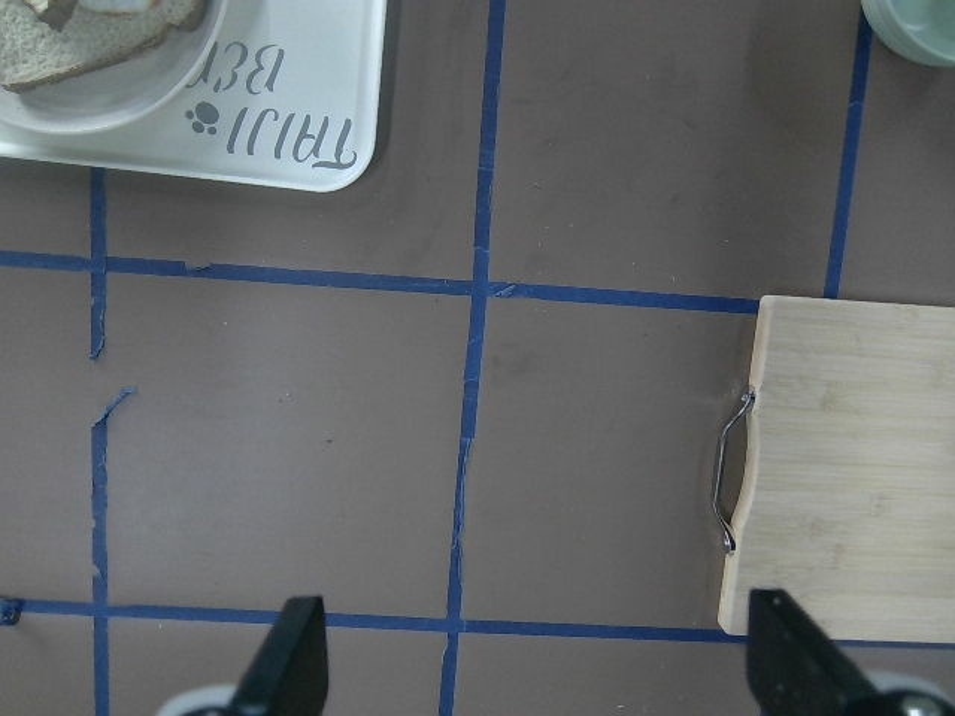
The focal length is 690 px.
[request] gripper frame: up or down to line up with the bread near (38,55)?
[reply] up
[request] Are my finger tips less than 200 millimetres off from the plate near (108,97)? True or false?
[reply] false
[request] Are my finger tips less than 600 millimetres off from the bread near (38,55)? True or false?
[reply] true
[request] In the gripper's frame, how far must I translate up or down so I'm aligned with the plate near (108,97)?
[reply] up: 188 millimetres
